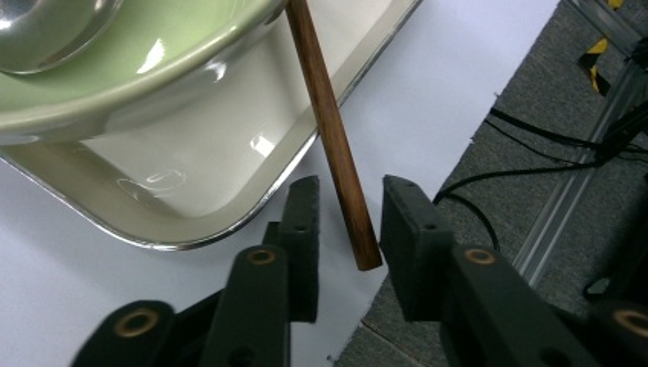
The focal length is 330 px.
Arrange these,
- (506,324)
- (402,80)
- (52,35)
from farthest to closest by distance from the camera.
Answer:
(402,80), (52,35), (506,324)

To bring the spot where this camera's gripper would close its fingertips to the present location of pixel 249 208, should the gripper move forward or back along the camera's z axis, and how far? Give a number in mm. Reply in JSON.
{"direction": "back", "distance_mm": 20}

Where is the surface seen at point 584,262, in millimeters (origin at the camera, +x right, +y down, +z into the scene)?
(715, 216, 900)

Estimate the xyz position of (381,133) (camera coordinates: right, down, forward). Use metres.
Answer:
(0.022, -0.019, 0.127)

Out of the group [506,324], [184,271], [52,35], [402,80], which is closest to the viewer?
[506,324]

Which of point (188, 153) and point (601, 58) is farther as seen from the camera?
point (601, 58)

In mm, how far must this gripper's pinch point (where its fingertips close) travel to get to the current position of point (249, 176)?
35

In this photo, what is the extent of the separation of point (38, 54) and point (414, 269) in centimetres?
10.7

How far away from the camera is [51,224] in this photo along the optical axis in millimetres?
99

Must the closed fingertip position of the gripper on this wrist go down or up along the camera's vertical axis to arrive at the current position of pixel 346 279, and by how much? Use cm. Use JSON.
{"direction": "down", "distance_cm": 2.8}

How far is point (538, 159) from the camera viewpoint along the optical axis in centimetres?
89.1

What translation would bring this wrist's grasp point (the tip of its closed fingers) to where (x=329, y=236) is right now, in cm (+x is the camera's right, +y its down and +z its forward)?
(-0.7, 1.2, 0.6)

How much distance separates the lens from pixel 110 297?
0.10m

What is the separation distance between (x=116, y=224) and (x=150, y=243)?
0.01 meters

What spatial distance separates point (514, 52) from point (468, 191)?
0.75m

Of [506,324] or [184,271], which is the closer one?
[506,324]

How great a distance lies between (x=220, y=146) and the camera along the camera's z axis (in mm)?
112

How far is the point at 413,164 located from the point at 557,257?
3.216 ft

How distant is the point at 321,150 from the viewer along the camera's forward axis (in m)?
0.12

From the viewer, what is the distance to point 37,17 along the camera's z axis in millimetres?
79

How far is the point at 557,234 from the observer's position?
888 millimetres

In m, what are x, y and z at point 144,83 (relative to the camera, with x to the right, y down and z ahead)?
(-0.026, -0.015, 0.048)

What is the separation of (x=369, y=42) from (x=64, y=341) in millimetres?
137

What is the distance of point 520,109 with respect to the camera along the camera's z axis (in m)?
0.89

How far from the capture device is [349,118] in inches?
4.93

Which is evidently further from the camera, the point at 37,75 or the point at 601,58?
the point at 601,58

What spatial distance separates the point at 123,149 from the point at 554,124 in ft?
3.54
